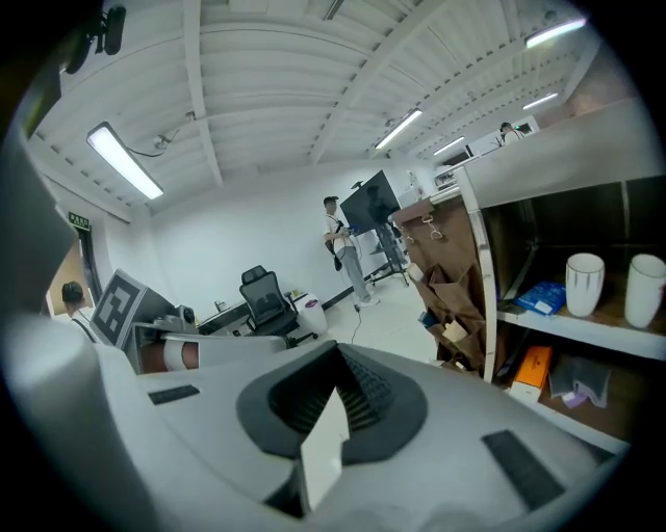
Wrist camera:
<question>please estimate depth for the spot at pixel <412, 323>
Give it in feet. Just the number.</question>
<answer>4.5</answer>
<question>Let me know the depth of the spot at pixel <292, 272>. Give it in feet. Just the number.</question>
<answer>7.7</answer>
<question>From the camera, how far is the spot at pixel <214, 303>? Give it in feet. Just the number.</question>
<answer>6.2</answer>
<question>Find which of the spot at pixel <330, 149> and the spot at pixel <403, 311> lies farther from the camera.</question>
<answer>spot at pixel <330, 149></answer>
<question>Next, the distance between the spot at pixel <306, 224> and the spot at pixel <330, 149>. Give it in feet. Just the number.</question>
<answer>5.2</answer>
<question>distance camera the spot at pixel <228, 182>
Give it in feet. Just the number.</question>
<answer>6.8</answer>
<question>Work out how far the spot at pixel <292, 272> is from the spot at pixel <214, 303>. Give it in feet. Just the number.</question>
<answer>4.1</answer>
